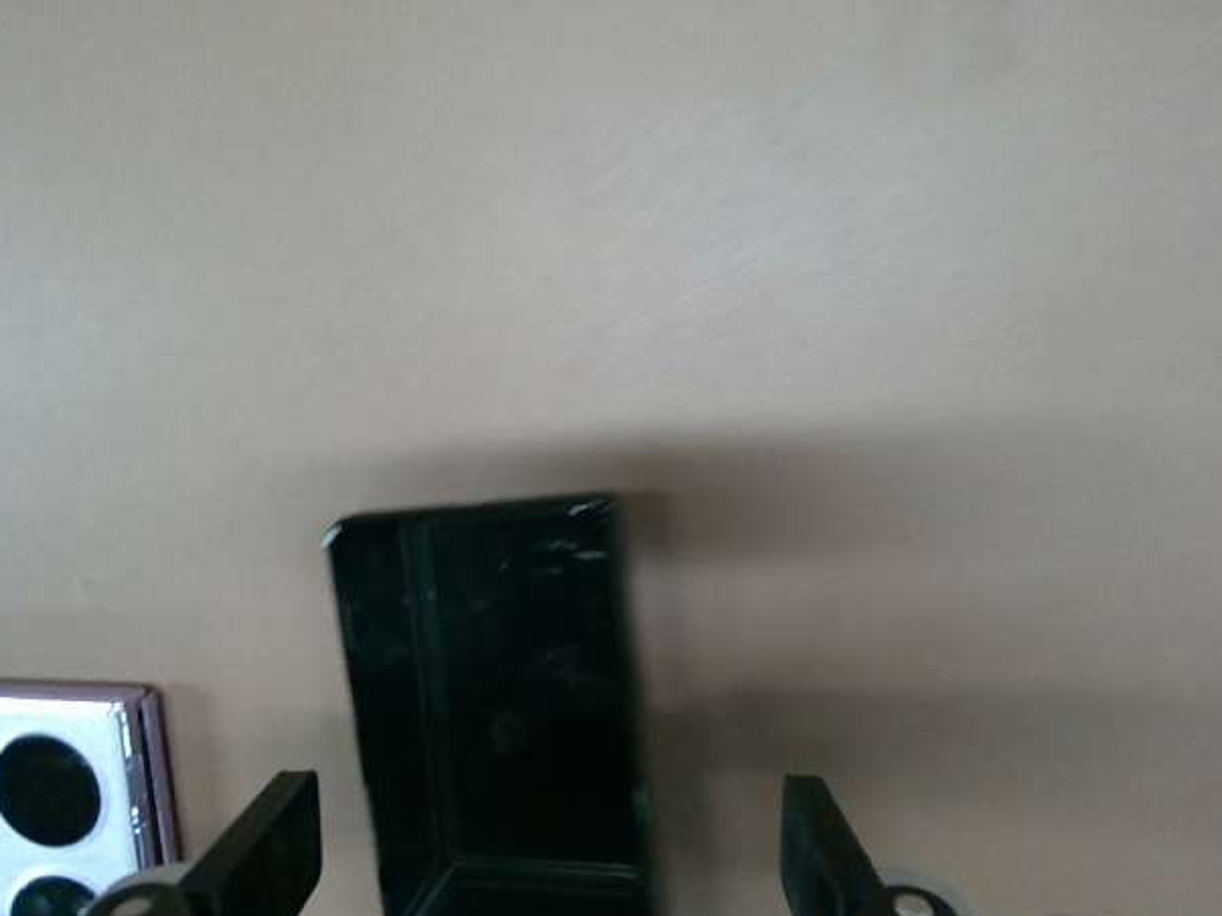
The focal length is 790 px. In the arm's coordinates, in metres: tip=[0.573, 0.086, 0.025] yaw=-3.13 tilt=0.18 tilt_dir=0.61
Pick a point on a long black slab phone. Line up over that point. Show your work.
Long black slab phone: pixel (497, 720)
Spot straight below the gripper: (569, 748)
Error right in the picture: about -0.017 m
Error up in the picture: about 0.005 m
Picture right, in the arm's axes = (cos(yaw), sin(yaw)) = (cos(-3.13), sin(-3.13)) = (-1.000, -0.012)
Picture up, in the arm's axes = (-sin(yaw), cos(yaw)) = (0.012, -1.000)
Move = error right * picture right + error up * picture up = -0.017 * (-1.000, -0.012) + 0.005 * (0.012, -1.000) = (0.017, -0.005) m
New position = tip + move = (0.573, 0.086) + (0.017, -0.005) = (0.590, 0.081) m
Length of the move = sqrt(0.017^2 + (-0.005)^2) = 0.018 m
Lined up before the move (within 0.02 m)? 0.018 < 0.02, so yes
